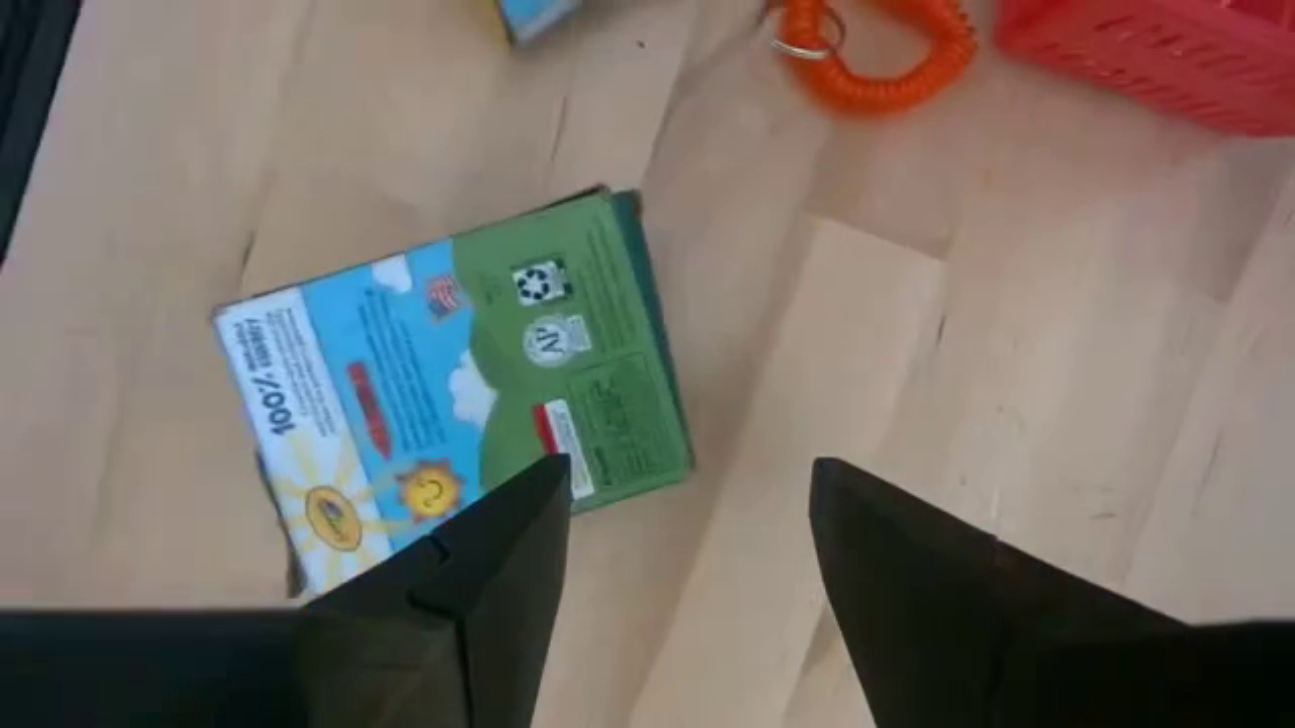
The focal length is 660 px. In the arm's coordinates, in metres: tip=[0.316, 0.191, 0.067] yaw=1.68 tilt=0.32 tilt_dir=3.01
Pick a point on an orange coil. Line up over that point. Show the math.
Orange coil: at (860, 94)
Spot straight below the gripper: (666, 434)
Offset right in the image ~ 0.056 m
Offset up in the image ~ 0.090 m
Image right, in the arm's axes = (cos(yaw), sin(yaw)) = (cos(1.68), sin(1.68)) = (-0.109, 0.994)
Image up, in the arm's axes = (-sin(yaw), cos(yaw)) = (-0.994, -0.109)
Move = offset right * image right + offset up * image up = 0.056 * (-0.109, 0.994) + 0.090 * (-0.994, -0.109) = (-0.096, 0.046) m
New position = tip + move = (0.316, 0.191) + (-0.096, 0.046) = (0.220, 0.237) m
Distance to move = sqrt((-0.096)**2 + 0.046**2) = 0.106 m
Already lined up (within 0.02 m)? 0.106 >= 0.02, so no
